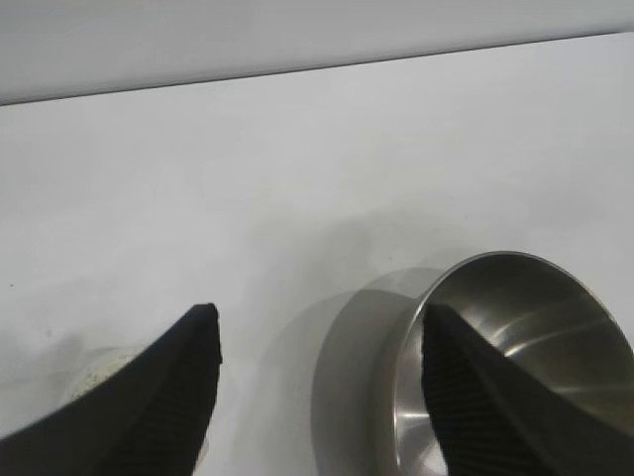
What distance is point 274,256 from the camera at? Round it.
Point 274,256 sits 15 inches from the camera.
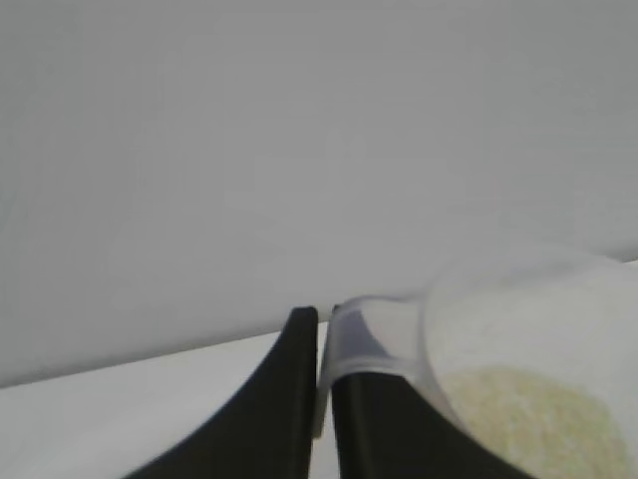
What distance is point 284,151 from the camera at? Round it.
Point 284,151 sits 12 inches from the camera.
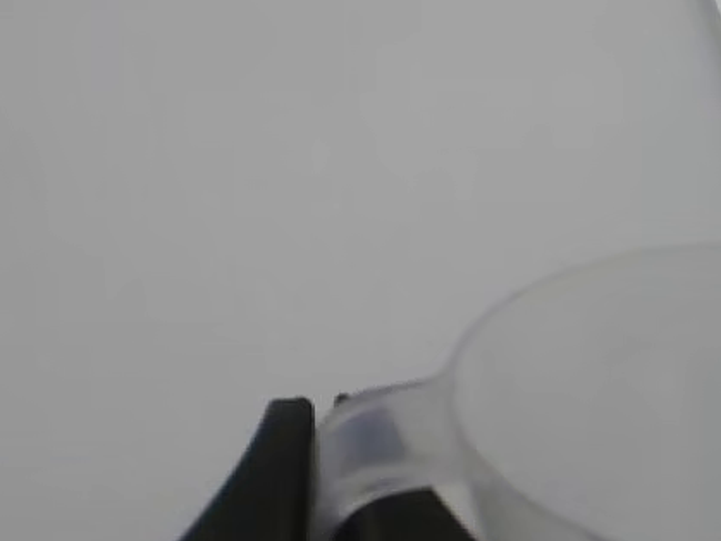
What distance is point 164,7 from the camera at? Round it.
Point 164,7 sits 20 inches from the camera.
